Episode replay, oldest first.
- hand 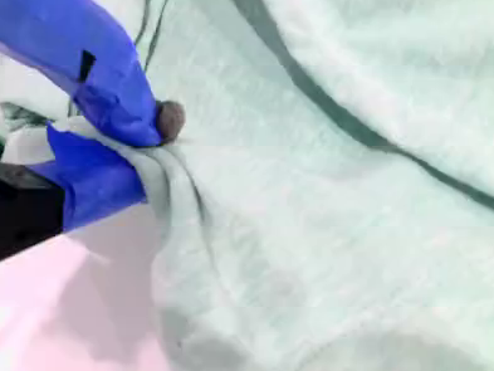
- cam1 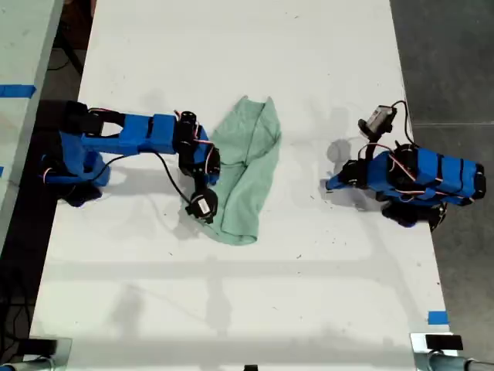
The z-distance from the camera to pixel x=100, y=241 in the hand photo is 197 mm.
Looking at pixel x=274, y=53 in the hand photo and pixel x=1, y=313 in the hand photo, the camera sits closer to pixel x=274, y=53 in the hand photo.
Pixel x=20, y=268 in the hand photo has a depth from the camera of 211 mm.
